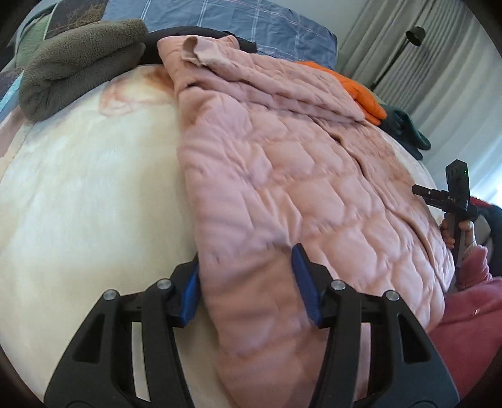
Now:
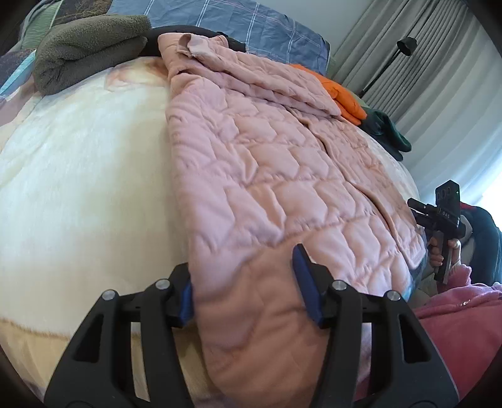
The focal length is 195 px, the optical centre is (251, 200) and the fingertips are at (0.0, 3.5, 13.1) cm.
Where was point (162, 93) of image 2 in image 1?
[170, 114]
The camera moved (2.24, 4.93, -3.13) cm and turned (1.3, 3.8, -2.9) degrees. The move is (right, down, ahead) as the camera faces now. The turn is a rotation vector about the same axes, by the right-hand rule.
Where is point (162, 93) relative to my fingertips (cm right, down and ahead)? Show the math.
In image 1: (170, 114)
Lens distortion: too large to triangulate
Estimated depth ~ 21.0 cm
Right of the camera ~ -11.8 cm
Down from the camera ~ -14.2 cm
Offset = (right, down, depth) - fingertips = (-11.8, -14.2, 21.0) - (0.0, 3.5, 13.1) = (-11.8, -17.7, 7.9) cm
Between the fingers? no
